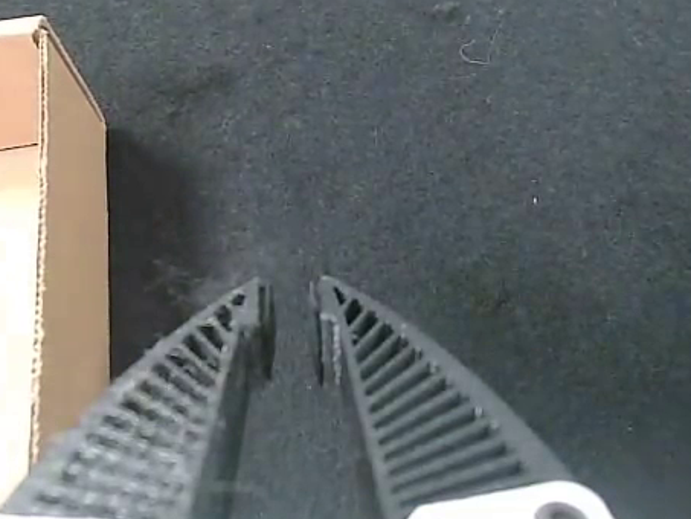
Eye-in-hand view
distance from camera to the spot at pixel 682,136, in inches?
It's about 8.6 inches away.

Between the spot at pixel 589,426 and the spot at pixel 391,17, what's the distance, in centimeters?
Estimated: 15.4 centimeters.

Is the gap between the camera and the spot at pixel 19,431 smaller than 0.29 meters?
Yep

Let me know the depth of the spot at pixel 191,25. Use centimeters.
Its depth is about 25.4 centimeters.

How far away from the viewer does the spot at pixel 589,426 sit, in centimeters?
It's 18.5 centimeters away.

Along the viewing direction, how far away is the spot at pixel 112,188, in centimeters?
The camera is 22.7 centimeters from the spot at pixel 112,188.

